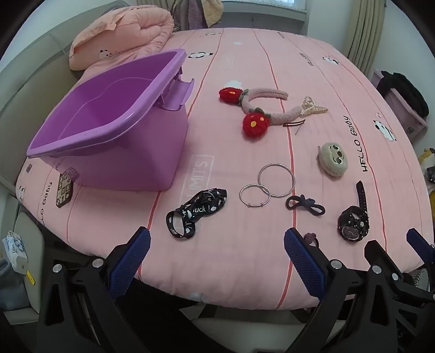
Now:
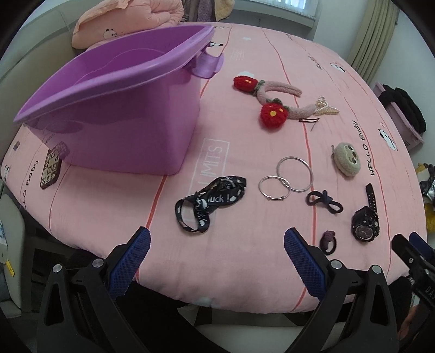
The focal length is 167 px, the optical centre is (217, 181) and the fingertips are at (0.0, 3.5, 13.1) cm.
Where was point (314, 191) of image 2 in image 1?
[293, 195]
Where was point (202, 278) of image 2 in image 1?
[191, 276]
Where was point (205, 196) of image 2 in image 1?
[190, 207]
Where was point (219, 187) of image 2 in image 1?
[203, 199]
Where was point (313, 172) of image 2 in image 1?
[295, 176]
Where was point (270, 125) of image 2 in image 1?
[252, 135]
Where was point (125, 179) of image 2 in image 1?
[128, 195]
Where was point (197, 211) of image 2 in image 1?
[185, 220]
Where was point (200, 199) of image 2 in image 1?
[186, 211]
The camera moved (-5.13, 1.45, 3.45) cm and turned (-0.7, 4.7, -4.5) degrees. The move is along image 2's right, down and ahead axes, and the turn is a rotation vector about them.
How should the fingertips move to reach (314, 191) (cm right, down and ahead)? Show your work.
Same point in image 1: (293, 195)
Lens distortion: too large to triangulate
Depth by eye ~ 23.7 cm
Right of the camera ~ 15.5 cm
Down from the camera ~ 1.5 cm
Offset = (right, down, depth) - fingertips = (15.5, 1.5, 23.7) - (0.0, 3.5, 13.1) = (15.5, -2.0, 10.6) cm
Between the fingers? no
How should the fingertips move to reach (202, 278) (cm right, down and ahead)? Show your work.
Same point in image 1: (191, 276)
Lens distortion: too large to triangulate
Depth by eye ~ 19.1 cm
Right of the camera ~ -2.0 cm
Down from the camera ~ 12.6 cm
Offset = (right, down, depth) - fingertips = (-2.0, 12.6, 19.1) - (0.0, 3.5, 13.1) = (-2.0, 9.1, 6.0) cm
Between the fingers? no
